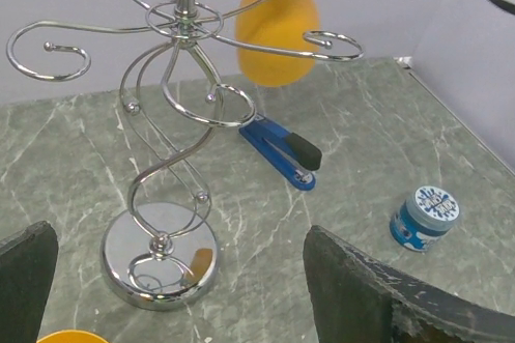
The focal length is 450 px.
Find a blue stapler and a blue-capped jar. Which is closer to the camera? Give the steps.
Blue stapler: pixel (288, 150), depth ≈ 64.8 cm
Blue-capped jar: pixel (426, 217), depth ≈ 56.5 cm
Comparison: 56.5 < 64.8
Closer: blue-capped jar
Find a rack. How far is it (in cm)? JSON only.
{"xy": [161, 269], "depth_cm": 52.4}
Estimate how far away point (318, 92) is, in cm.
82.1
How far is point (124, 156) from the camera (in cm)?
65.9
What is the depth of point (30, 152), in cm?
64.3
